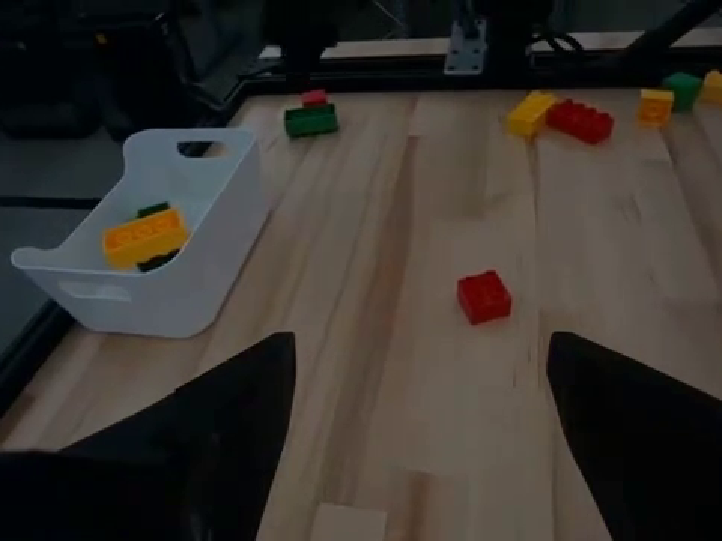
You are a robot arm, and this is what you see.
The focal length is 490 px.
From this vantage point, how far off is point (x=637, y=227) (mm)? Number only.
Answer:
417
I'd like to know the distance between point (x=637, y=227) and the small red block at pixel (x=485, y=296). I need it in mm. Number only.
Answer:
171
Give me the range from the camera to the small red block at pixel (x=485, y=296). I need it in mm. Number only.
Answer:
361
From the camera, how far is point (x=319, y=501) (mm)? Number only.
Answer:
292
